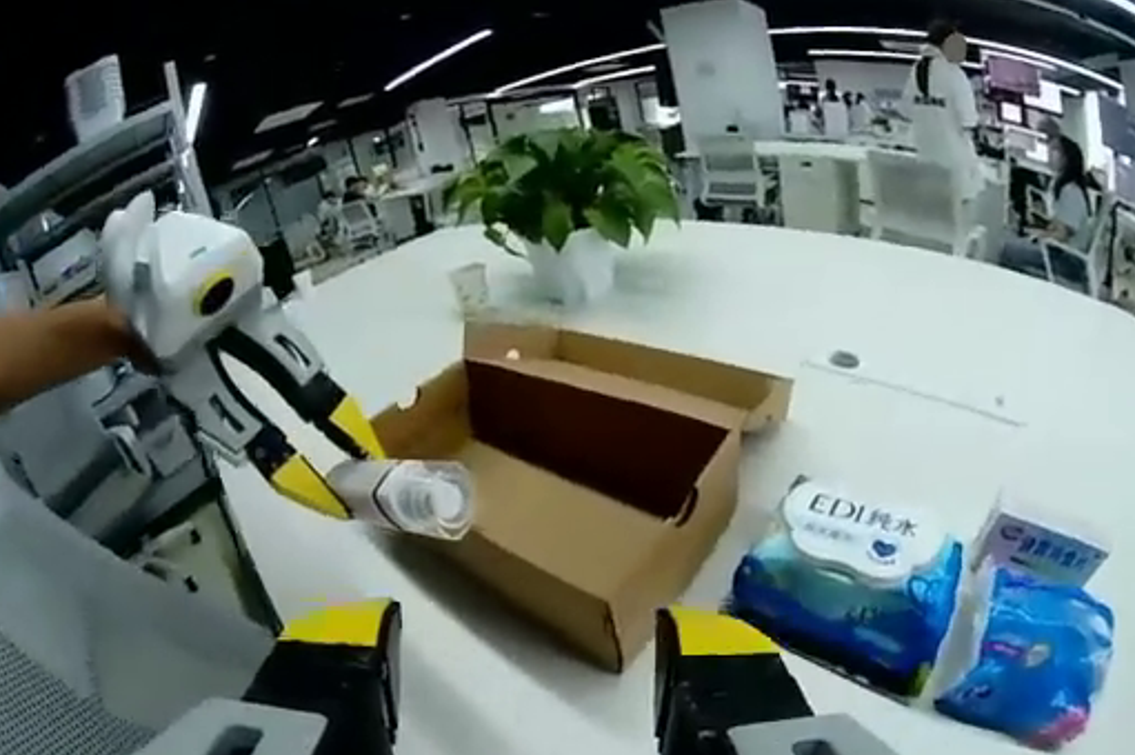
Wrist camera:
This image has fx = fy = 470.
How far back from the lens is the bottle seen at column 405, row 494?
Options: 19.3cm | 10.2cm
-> 19.3cm
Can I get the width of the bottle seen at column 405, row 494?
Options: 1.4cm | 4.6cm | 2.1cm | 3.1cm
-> 3.1cm
